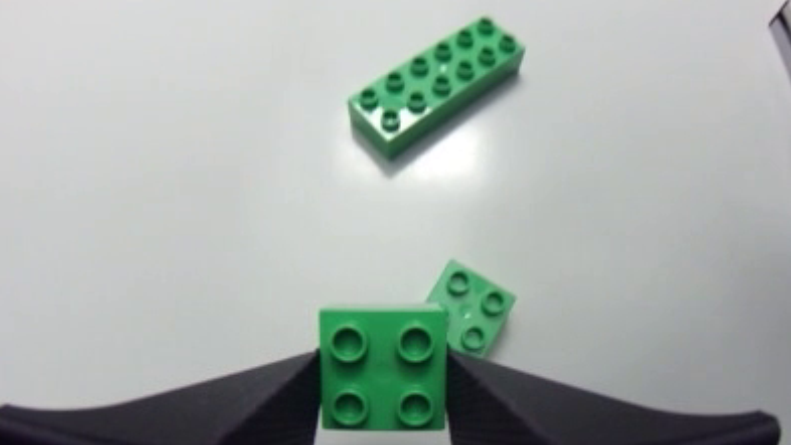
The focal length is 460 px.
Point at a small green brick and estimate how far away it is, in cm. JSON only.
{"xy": [473, 299], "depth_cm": 17.6}
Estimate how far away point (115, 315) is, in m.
0.198
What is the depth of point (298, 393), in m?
0.087
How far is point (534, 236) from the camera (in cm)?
20.4
